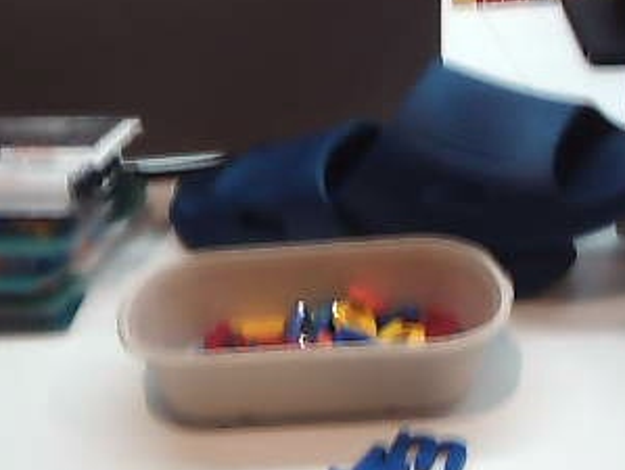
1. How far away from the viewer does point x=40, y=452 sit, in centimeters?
44.8 cm
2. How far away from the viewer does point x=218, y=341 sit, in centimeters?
50.4 cm
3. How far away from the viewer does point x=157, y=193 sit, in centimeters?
74.3 cm
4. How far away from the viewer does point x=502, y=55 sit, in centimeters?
101.8 cm
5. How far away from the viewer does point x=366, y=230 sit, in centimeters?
55.9 cm
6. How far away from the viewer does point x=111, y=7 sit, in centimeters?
70.1 cm
